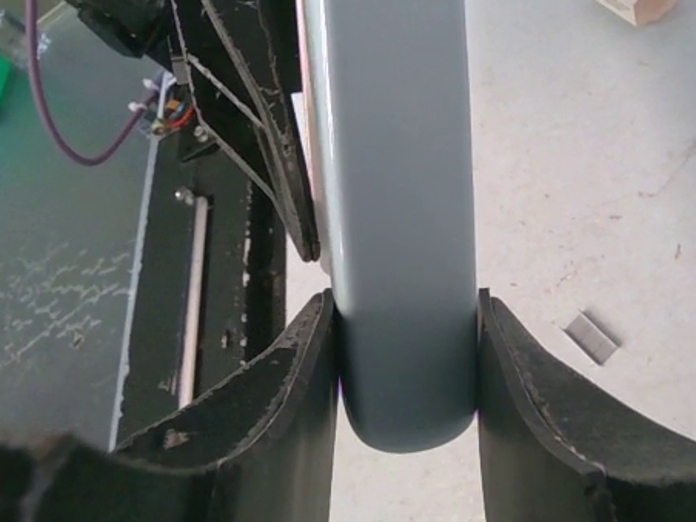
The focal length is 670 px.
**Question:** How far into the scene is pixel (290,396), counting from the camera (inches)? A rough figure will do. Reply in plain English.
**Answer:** Somewhere near 4 inches.

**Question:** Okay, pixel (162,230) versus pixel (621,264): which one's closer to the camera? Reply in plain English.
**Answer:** The nearer one is pixel (621,264).

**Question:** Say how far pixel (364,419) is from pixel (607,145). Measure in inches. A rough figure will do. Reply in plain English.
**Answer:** 11 inches or so.

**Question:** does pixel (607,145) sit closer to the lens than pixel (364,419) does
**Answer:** nope

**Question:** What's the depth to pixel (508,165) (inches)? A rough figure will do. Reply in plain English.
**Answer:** It's 15 inches away.

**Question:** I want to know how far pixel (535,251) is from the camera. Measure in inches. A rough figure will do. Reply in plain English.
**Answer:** About 14 inches from the camera.

